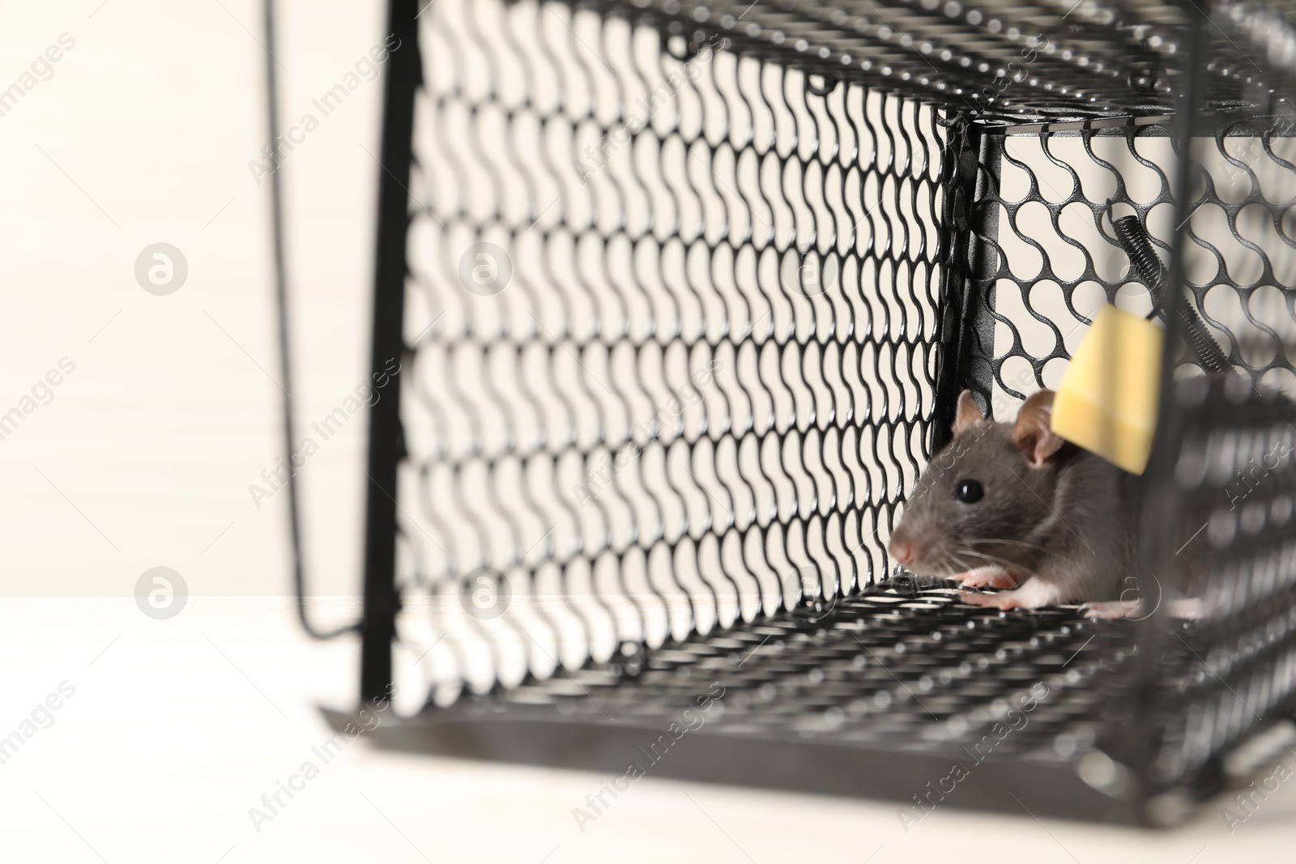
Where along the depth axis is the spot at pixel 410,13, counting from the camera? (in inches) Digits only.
13.6
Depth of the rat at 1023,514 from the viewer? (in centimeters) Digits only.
46.9
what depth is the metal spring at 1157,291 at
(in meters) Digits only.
0.471
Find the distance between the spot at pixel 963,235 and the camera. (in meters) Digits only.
0.503
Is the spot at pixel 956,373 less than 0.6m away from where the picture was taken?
Yes
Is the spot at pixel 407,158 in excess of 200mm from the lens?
Yes
